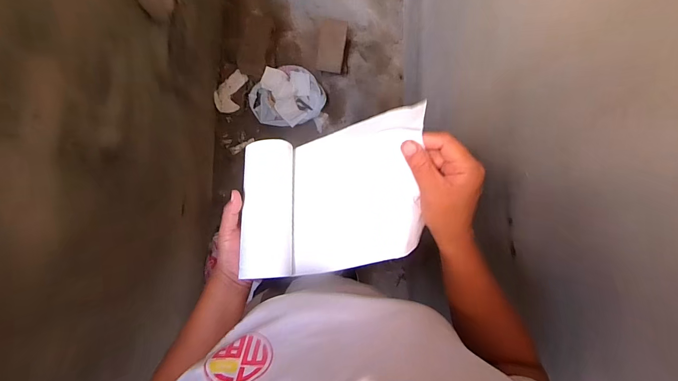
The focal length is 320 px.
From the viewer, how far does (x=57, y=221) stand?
2.085ft

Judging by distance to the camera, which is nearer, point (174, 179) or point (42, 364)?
point (42, 364)

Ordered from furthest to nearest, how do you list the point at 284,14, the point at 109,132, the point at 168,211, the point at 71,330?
the point at 284,14
the point at 168,211
the point at 109,132
the point at 71,330

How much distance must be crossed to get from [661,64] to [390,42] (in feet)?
4.821

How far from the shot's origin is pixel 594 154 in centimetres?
43.9

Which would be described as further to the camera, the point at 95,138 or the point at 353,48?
the point at 353,48

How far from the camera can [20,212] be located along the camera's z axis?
1.826 feet

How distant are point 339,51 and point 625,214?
131.8cm

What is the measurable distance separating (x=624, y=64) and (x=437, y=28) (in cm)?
83.2

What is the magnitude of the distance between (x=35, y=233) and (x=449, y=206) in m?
0.719

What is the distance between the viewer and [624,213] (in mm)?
393

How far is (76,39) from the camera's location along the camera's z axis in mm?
654

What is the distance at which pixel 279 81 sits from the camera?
1472 millimetres

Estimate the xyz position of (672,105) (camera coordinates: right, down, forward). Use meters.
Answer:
(0.357, -0.091, 0.345)

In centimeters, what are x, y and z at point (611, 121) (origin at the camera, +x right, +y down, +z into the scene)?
(35.2, -8.9, 41.7)

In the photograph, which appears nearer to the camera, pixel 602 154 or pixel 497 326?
pixel 497 326

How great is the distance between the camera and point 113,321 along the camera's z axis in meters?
0.792

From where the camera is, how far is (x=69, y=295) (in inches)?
26.28

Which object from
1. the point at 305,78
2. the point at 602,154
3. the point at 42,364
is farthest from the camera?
the point at 305,78

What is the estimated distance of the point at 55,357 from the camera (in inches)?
24.82

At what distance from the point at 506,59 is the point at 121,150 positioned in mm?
930

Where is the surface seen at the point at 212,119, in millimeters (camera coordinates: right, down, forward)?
(-579, -324, 1474)

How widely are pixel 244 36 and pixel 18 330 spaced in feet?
4.182
